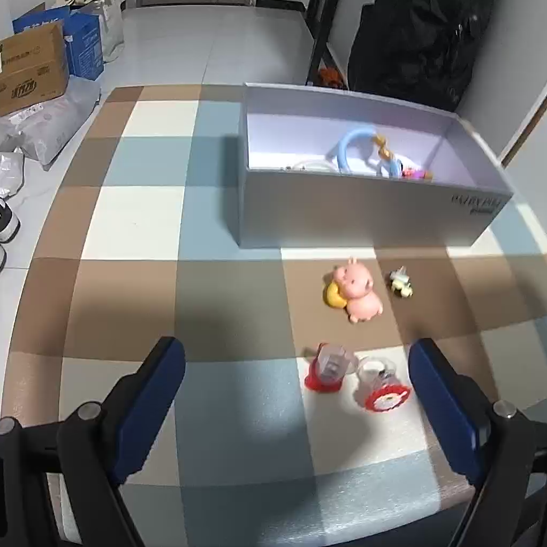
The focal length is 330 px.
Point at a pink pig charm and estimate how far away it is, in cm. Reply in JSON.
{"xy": [353, 278], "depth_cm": 17.7}
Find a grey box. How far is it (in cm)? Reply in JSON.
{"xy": [290, 126], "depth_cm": 23.5}
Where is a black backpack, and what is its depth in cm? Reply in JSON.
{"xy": [418, 37], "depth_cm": 40.8}
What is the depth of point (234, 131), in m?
0.27
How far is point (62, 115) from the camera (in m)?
0.72
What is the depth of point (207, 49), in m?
1.29
